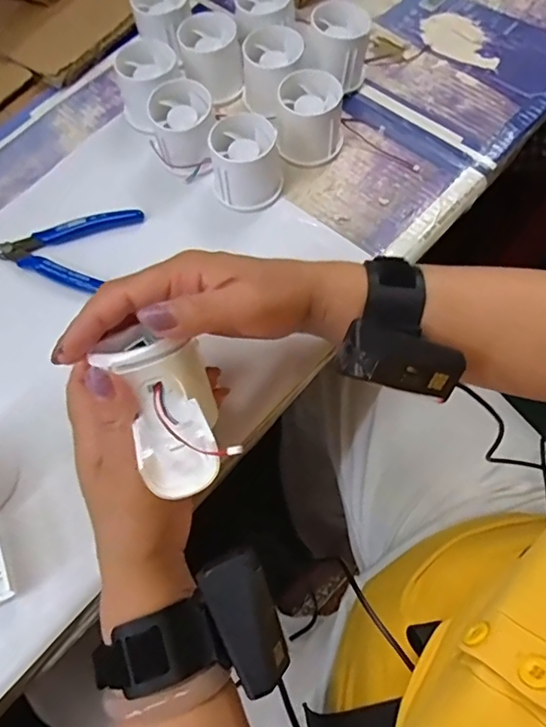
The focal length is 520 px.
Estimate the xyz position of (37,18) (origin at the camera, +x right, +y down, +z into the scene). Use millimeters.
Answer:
(-236, -346, 522)

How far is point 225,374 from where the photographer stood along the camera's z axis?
375 mm

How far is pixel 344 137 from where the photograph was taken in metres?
0.45

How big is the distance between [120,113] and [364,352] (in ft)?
1.14

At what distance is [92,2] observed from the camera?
52.8 centimetres

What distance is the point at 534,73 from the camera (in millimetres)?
473

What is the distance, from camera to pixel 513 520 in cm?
40.2

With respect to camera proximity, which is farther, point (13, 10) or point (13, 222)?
point (13, 10)

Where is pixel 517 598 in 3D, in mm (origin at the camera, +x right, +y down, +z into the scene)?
(108, 104, 230)

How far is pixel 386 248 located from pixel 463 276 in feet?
0.33

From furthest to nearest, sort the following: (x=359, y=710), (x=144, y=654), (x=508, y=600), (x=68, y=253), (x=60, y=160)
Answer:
1. (x=60, y=160)
2. (x=68, y=253)
3. (x=359, y=710)
4. (x=144, y=654)
5. (x=508, y=600)

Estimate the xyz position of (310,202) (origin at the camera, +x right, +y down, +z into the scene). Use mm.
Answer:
(31, -132, 428)

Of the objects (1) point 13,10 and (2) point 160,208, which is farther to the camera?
(1) point 13,10

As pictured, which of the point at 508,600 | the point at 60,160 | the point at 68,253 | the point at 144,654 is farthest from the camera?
the point at 60,160

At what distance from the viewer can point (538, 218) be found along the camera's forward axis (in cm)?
83.4

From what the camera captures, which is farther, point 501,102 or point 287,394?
point 501,102

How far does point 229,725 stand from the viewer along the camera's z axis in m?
0.28

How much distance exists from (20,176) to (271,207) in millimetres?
225

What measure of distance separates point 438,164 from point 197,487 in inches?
13.59

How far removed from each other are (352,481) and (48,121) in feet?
1.46

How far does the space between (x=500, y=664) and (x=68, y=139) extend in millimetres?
496

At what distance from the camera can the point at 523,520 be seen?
1.307 feet

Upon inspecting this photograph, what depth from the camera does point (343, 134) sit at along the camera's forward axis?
446 millimetres
